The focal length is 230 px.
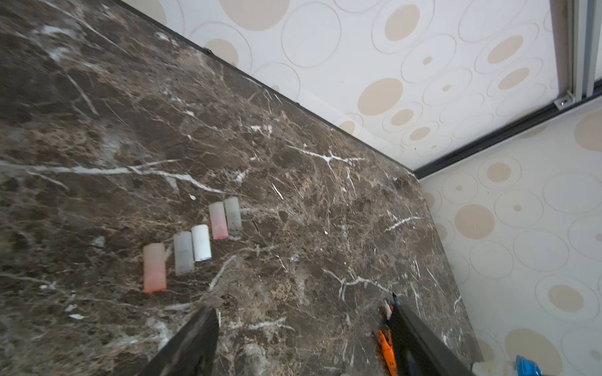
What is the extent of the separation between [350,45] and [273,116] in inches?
7.42

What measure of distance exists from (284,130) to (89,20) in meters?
0.259

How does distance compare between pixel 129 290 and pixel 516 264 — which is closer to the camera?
pixel 129 290

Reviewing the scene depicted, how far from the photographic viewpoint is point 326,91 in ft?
1.618

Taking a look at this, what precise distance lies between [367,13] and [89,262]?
0.463 meters

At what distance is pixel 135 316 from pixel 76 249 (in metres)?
0.065

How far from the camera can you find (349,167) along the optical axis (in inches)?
19.84

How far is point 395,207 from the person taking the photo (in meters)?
0.584

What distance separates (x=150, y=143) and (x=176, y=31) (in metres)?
0.210

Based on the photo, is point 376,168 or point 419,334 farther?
point 376,168

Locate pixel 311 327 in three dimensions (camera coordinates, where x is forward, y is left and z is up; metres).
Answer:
(0.281, -0.013, -0.163)

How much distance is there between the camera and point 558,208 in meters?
0.585

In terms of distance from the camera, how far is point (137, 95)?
0.249 m

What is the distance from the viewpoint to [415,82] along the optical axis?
50.5 cm

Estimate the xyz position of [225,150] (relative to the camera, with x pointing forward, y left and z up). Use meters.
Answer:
(0.298, 0.099, 0.046)

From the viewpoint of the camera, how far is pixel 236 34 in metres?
0.367

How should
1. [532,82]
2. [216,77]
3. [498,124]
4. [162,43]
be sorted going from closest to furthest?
1. [162,43]
2. [216,77]
3. [532,82]
4. [498,124]

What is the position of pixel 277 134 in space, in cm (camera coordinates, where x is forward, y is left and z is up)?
(38.0, 4.0, 8.4)

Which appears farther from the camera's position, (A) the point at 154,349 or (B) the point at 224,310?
(B) the point at 224,310

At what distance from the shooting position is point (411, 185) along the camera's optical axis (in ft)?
2.383

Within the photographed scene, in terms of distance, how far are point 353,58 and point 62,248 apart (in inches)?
18.59

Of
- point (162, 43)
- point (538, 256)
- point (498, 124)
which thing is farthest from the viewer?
point (498, 124)

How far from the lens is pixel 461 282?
712 millimetres
